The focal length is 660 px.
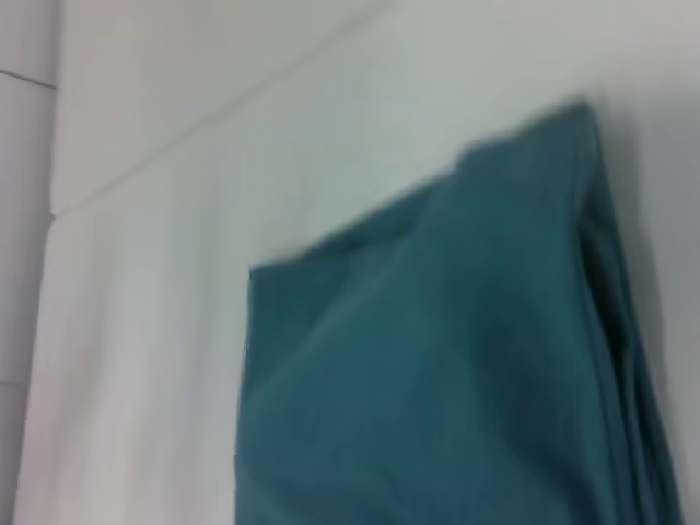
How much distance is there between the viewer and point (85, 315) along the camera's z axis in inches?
27.77

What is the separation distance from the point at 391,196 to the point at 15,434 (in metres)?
0.667

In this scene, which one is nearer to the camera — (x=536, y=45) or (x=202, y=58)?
(x=536, y=45)

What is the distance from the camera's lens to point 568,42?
0.315m

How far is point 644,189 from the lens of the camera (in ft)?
0.915

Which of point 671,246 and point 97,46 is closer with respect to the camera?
point 671,246

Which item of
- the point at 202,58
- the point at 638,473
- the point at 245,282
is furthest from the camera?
the point at 202,58

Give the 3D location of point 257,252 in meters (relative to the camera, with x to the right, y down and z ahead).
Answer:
(-0.073, -0.009, 0.488)

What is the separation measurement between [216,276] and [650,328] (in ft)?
1.134

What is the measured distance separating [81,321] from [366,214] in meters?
0.444

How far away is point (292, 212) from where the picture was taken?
18.24 inches

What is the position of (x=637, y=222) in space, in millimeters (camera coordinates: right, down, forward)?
(117, -18, 279)

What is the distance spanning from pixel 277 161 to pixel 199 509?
0.853 ft

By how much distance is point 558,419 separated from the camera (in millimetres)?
271

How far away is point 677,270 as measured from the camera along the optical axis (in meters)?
0.264

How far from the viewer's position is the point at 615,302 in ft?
0.883

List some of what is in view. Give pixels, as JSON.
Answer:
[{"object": "shirt", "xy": [458, 362]}]

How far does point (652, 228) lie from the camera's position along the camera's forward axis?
0.899 ft
